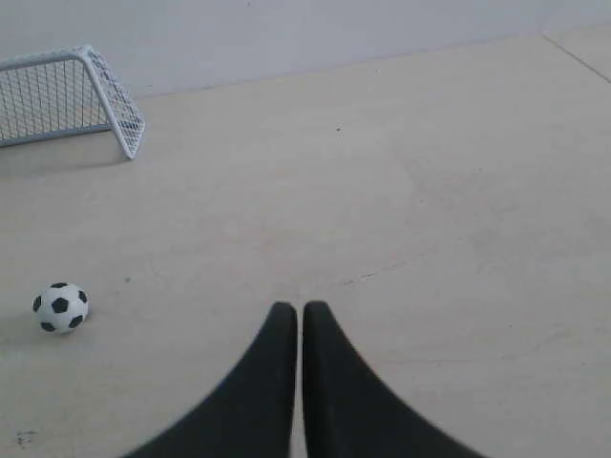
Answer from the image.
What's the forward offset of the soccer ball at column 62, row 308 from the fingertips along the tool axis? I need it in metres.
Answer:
roughly 0.181 m
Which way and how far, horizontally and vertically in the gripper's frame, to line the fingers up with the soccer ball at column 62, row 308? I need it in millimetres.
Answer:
left: 162 mm, down: 105 mm
